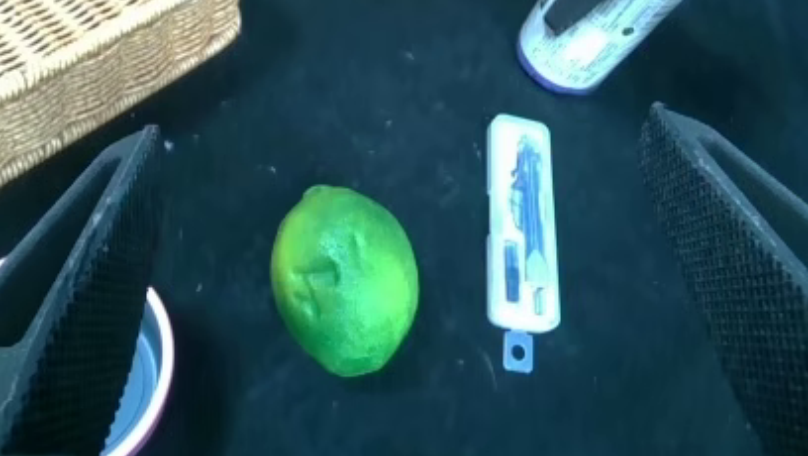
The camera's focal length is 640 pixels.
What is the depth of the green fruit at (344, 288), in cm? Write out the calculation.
Real size ≈ 8.0 cm
Edges: (344, 189), (344, 375)
Size in pixels = 375 − 189 = 186 px
Distance from the camera = focal length × real size ÷ size in pixels = 640 × 8.0 ÷ 186 = 27.5 cm
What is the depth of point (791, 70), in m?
0.482
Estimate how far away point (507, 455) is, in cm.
30.2
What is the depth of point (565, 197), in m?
0.382
